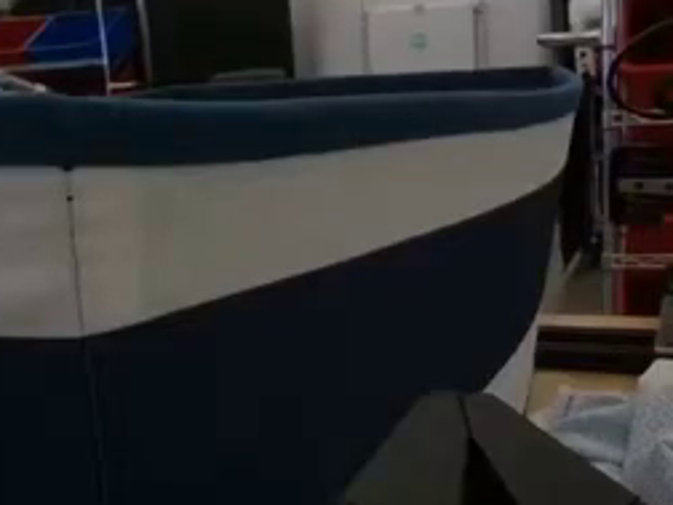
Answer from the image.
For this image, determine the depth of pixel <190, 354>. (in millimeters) 149
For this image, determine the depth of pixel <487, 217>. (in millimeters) 238
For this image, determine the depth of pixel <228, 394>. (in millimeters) 158
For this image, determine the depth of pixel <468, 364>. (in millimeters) 250
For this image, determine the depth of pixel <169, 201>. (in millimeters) 140
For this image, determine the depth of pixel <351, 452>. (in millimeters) 200
